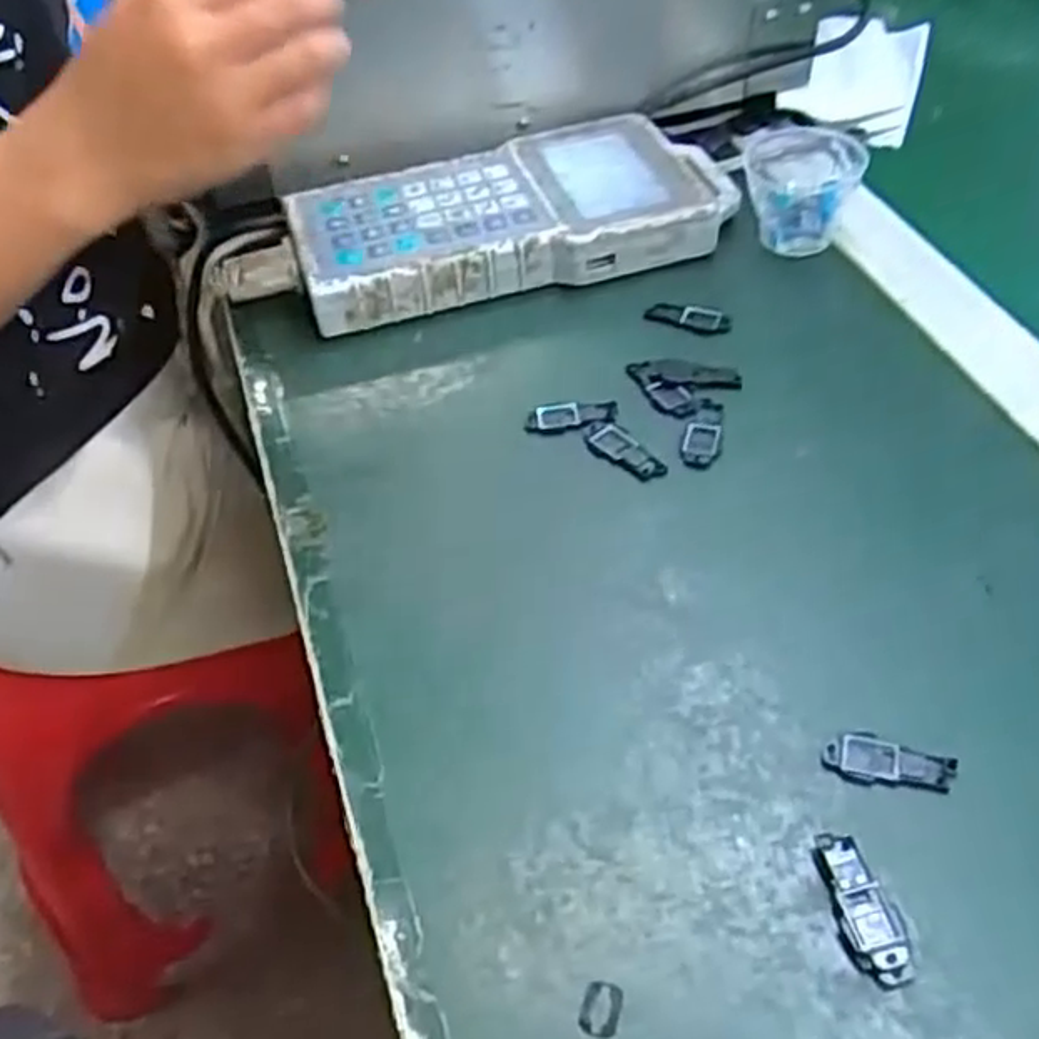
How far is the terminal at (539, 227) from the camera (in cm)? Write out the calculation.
Edge pixels: (301, 278), (734, 184)
Actual span ≈ 22.9 cm
Span in pixels = √((734 − 301)² + (278 − 184)²) = 443 px
Focal length ≈ 1060 px
Distance = focal length × actual span ÷ span in pixels = 1060 × 22.9 ÷ 443 = 54.8 cm
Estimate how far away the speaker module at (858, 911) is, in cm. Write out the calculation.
Edge pixels: (840, 835), (892, 989)
Actual span ≈ 4.7 cm
Span in pixels = √((892 − 840)² + (989 − 835)²) = 163 px
Distance = focal length × actual span ÷ span in pixels = 1060 × 4.7 ÷ 163 = 30.6 cm
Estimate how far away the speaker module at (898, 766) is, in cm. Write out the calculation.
Edge pixels: (824, 748), (954, 781)
Actual span ≈ 4.3 cm
Span in pixels = √((954 − 824)² + (781 − 748)²) = 134 px
Distance = focal length × actual span ÷ span in pixels = 1060 × 4.3 ÷ 134 = 34.0 cm
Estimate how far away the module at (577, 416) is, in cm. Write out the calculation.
Edge pixels: (525, 421), (617, 412)
Actual span ≈ 4.0 cm
Span in pixels = √((617 − 525)² + (421 − 412)²) = 92 px
Distance = focal length × actual span ÷ span in pixels = 1060 × 4.0 ÷ 92 = 46.1 cm
